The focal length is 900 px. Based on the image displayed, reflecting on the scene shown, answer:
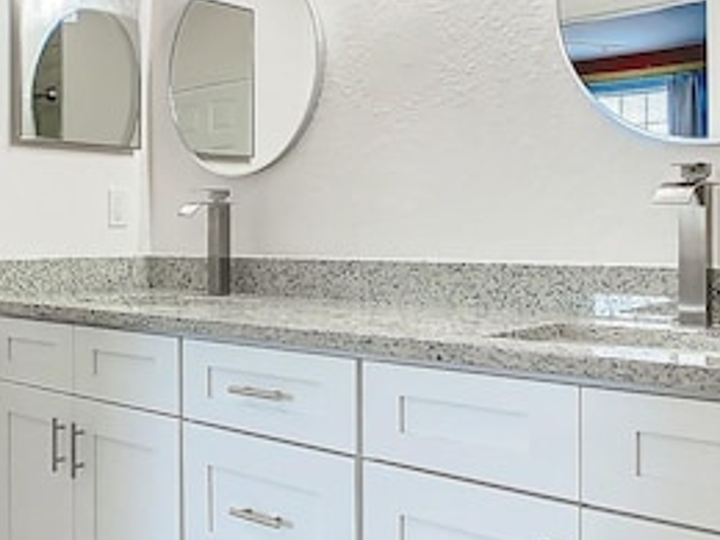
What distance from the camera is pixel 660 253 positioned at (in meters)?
1.75

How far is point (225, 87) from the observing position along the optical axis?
7.84ft

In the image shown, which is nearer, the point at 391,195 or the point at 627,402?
the point at 627,402

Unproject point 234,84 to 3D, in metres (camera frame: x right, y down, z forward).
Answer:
(-0.34, -0.50, 2.37)

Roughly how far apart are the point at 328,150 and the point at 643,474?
123 cm

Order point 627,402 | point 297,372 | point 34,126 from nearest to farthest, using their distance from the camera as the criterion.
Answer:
point 627,402, point 297,372, point 34,126

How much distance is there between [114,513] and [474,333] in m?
0.90

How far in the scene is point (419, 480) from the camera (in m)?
1.41

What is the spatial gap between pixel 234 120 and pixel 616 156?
103cm

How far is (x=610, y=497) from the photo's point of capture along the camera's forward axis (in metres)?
1.24

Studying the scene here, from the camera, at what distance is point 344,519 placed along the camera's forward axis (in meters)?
1.50

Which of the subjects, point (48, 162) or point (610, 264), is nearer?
point (610, 264)

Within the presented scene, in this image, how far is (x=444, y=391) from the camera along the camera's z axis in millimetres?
1382

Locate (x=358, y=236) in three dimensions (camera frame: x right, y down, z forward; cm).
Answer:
(-1, -8, 216)

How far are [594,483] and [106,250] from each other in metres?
1.64

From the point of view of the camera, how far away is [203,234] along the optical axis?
2.47m

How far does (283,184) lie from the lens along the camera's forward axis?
7.54 ft

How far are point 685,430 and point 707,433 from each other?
26 mm

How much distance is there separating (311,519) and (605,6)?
110cm

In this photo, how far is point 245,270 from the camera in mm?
2368

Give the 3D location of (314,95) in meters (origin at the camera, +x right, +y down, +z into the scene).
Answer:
(-0.12, -0.43, 2.21)

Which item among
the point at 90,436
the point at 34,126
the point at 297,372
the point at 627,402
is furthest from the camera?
the point at 34,126
